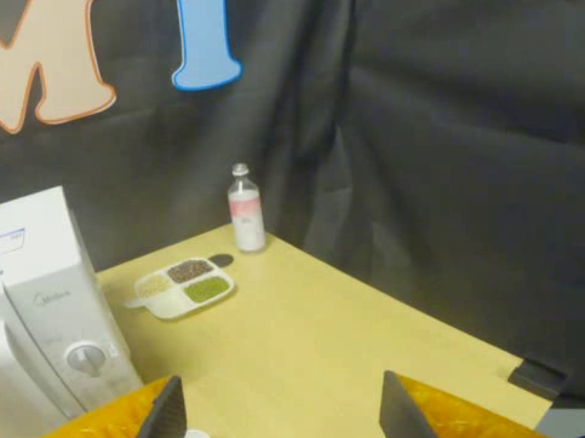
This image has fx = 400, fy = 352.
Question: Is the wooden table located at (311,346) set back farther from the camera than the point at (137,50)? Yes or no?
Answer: no

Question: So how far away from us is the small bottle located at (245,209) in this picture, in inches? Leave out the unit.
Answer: 28.3

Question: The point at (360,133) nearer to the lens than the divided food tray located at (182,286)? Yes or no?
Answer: no

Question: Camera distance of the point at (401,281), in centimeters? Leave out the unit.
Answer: 106.0

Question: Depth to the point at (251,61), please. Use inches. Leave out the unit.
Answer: 30.0

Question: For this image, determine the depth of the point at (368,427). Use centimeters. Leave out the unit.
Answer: 36.7

